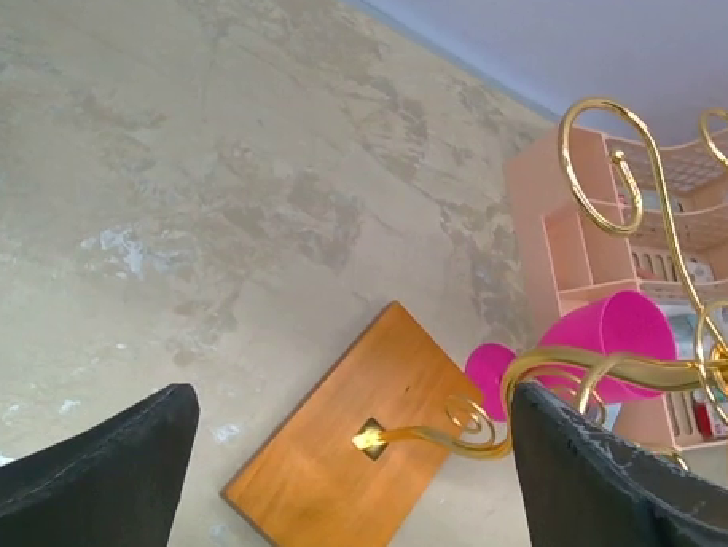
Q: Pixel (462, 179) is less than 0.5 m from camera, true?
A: no
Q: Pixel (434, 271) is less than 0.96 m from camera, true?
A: yes
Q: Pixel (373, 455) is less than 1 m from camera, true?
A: yes
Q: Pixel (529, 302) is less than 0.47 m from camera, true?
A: no
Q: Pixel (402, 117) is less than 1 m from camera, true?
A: yes
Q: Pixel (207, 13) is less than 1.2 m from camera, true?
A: yes
